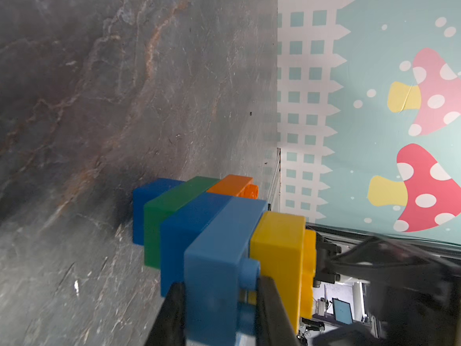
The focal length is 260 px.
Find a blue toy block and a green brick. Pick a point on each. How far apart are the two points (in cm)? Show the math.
Blue toy block: at (220, 268), depth ≈ 8.2 cm
Green brick: at (159, 209), depth ≈ 12.9 cm
Gap in the image plane ≈ 3.0 cm
Depth gap = 12.9 - 8.2 = 4.7 cm
Distance = sqrt(gap in the image plane^2 + depth gap^2) = sqrt(3.0^2 + 4.7^2) = 5.6 cm
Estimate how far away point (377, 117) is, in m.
0.66
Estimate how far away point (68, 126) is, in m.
0.11
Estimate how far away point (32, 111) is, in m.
0.10
